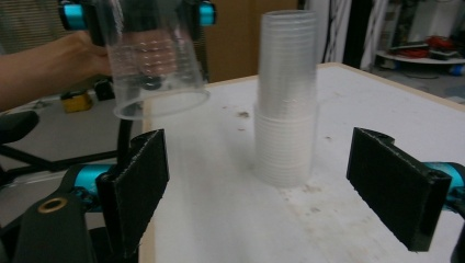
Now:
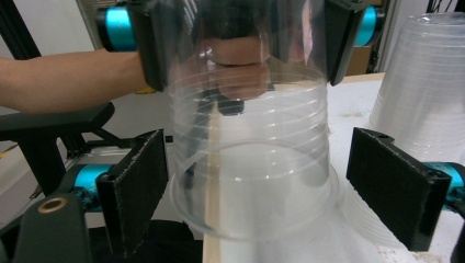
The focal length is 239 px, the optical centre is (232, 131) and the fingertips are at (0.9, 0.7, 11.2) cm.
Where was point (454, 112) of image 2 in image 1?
[302, 89]
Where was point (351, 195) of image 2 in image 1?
[260, 158]
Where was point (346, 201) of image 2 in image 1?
[256, 163]
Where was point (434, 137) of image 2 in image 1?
[293, 114]
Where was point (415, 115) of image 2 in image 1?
[280, 93]
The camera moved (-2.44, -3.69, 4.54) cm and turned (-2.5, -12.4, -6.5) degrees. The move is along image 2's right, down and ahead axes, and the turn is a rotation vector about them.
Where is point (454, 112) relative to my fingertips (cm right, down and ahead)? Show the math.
Same point in image 1: (302, 89)
Lens distortion: small
Corrected for the turn = (302, 89) rotated by (2.5, 12.4, 6.5) degrees = (369, 86)
Disparity in x = 369 - 454 = -85 px
Pixels from centre = 369 - 232 = 137 px
Depth = (focal length * move right - pixels from centre * move ahead) / disparity = (239 * (-2.44) - 137 * 4.54) / (-85) = (-583.16 - 621.98) / (-85) = -1205.14 / (-85) = 14.2 cm
Right of the camera = (x - centre x) * depth / focal length = (454 - 232) * 14.2 / 239 = 13.2 cm
Down from the camera = (y - centre y) * depth / focal length = (112 - 131) * 14.2 / 239 = -1.1 cm
From the fingertips = (right, down, depth) - fingertips = (13.2, -1.1, 14.2) - (0.9, 0.7, 11.2) = (12.3, -1.8, 3.0) cm
If I closed now, would that point be between the fingertips? no
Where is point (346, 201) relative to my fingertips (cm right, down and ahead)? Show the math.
Same point in image 1: (256, 163)
Lens distortion: small
Corrected for the turn = (256, 163) rotated by (2.5, 12.4, 6.5) degrees = (306, 159)
Disparity in y = 159 - 201 = -42 px
Pixels from centre = 159 - 131 = 28 px
Depth = (focal length * move down - pixels from centre * move ahead) / disparity = (239 * (-3.69) - 28 * 4.54) / (-42) = (-881.91 - 127.12) / (-42) = -1009.03 / (-42) = 24.0 cm
Right of the camera = (x - centre x) * depth / focal length = (346 - 232) * 24.0 / 239 = 11.4 cm
Down from the camera = (y - centre y) * depth / focal length = (201 - 131) * 24.0 / 239 = 7.0 cm
From the fingertips = (right, down, depth) - fingertips = (11.4, 7.0, 24.0) - (0.9, 0.7, 11.2) = (10.5, 6.3, 12.8) cm
If I closed now, would that point be between the fingertips? no
